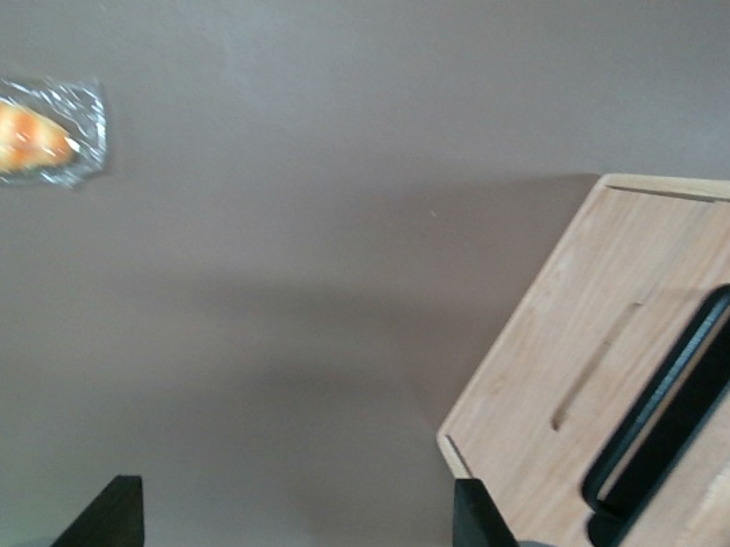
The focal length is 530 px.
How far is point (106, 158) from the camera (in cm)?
48.1
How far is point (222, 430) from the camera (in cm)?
56.8
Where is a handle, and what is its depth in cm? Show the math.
Position in the image: (718, 343)
Opposite edges: (646, 386), (703, 425)
Span in pixels = √((703 - 646)² + (425 - 386)²) = 69 px
Physical span ≈ 4.0 cm
Distance = focal length · physical span / span in pixels = 530 · 4.0 / 69 = 30.7 cm
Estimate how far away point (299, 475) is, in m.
0.595
